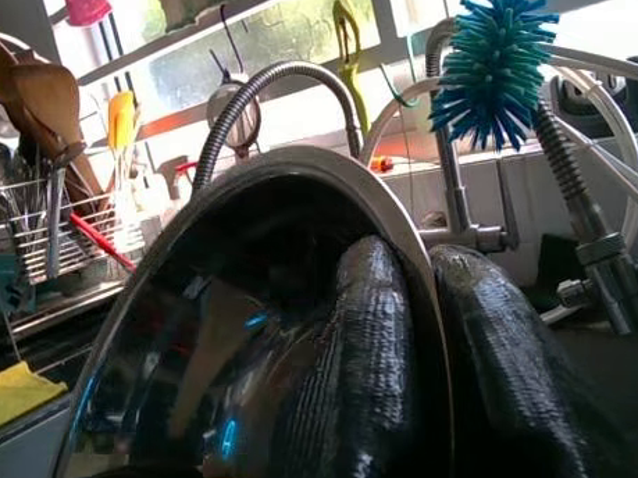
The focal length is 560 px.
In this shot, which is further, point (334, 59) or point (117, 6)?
point (117, 6)

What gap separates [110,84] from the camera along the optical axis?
88.3 cm

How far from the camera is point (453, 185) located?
47.8cm

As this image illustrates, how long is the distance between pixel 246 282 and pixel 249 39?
1.810ft

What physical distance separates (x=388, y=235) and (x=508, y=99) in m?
0.221

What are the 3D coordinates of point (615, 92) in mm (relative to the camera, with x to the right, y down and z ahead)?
(250, -124, 442)

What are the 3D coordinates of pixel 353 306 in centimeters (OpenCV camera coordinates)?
(0.4, 0.9, 7.1)

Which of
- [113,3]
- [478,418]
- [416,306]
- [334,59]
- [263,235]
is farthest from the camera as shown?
[113,3]

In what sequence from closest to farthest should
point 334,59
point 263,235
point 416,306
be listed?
point 416,306 < point 263,235 < point 334,59

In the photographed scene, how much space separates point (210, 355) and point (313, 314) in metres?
0.041

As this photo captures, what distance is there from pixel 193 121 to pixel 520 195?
477mm

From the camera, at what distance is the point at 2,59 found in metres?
0.665

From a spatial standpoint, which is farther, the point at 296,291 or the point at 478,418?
the point at 296,291

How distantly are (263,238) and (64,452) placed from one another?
93 mm

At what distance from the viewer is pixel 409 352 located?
0.066m

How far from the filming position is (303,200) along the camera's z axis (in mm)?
151

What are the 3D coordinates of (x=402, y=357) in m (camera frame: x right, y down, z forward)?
(0.010, 0.014, 0.064)

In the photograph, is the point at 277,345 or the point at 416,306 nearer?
the point at 416,306

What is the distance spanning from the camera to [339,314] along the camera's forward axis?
7.2 cm

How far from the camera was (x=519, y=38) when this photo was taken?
0.948ft

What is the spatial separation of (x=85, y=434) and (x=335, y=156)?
127 mm

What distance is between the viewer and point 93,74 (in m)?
0.880

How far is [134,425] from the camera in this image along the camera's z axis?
0.190 metres
